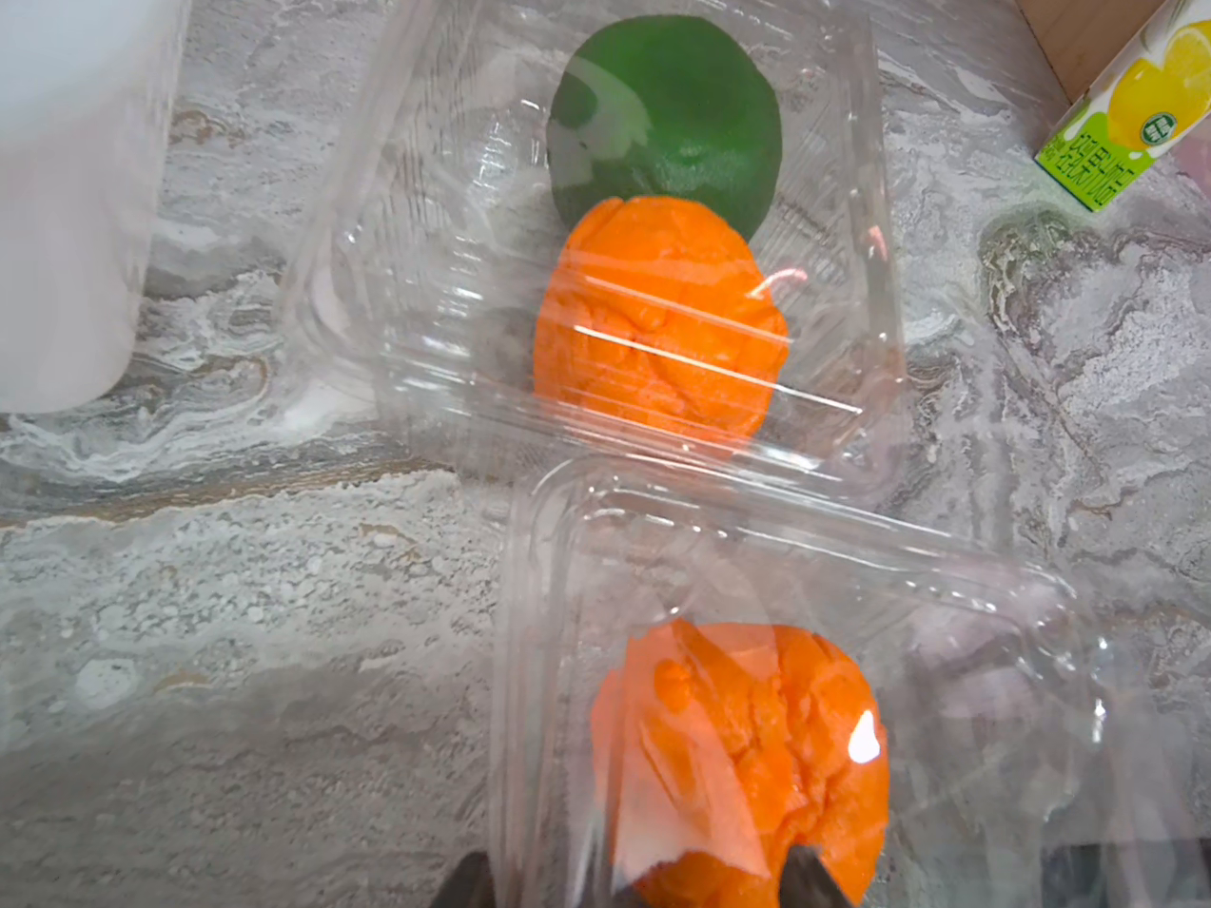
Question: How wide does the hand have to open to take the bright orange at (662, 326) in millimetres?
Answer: 61

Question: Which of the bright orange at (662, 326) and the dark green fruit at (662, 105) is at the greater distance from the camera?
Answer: dark green fruit

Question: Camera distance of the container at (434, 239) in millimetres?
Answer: 204

